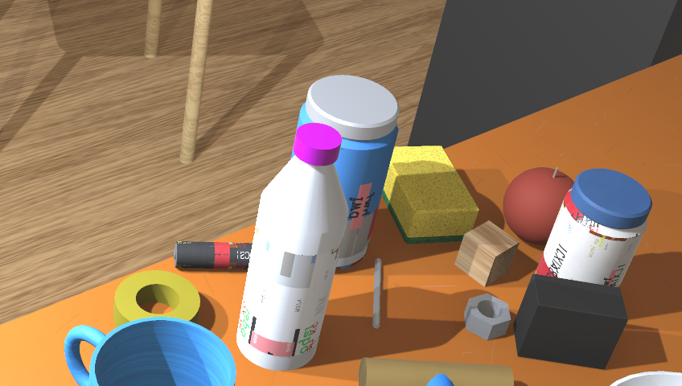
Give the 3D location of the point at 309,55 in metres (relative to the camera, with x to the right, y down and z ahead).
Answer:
(-0.072, -0.313, 2.452)

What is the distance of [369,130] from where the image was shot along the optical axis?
0.795 metres

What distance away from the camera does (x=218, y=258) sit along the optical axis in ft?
2.769

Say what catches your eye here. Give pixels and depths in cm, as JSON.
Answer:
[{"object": "box", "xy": [569, 322], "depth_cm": 81.6}, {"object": "cube", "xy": [486, 253], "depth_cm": 88.5}]

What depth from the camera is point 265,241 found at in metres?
0.722

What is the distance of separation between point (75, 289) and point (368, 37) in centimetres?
111.2

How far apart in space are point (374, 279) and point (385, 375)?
0.128 m

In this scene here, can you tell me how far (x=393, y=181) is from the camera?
3.102ft

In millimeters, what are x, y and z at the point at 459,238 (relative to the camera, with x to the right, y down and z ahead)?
(104, 40, 939)

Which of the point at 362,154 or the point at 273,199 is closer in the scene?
the point at 273,199

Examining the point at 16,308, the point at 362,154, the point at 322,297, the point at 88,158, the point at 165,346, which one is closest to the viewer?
the point at 165,346

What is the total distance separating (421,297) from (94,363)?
31.2 centimetres

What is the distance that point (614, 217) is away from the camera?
817mm

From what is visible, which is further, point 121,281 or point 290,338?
point 121,281

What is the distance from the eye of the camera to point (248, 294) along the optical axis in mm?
761

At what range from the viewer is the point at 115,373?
697 millimetres

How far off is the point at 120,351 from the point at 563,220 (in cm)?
36.4

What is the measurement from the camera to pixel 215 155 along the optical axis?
2083mm
